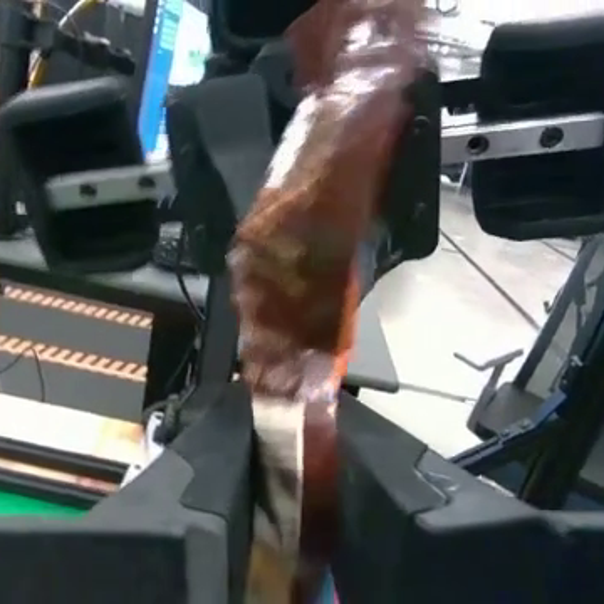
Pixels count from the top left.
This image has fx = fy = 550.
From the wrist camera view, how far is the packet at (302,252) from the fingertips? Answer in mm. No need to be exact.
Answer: 41 millimeters.
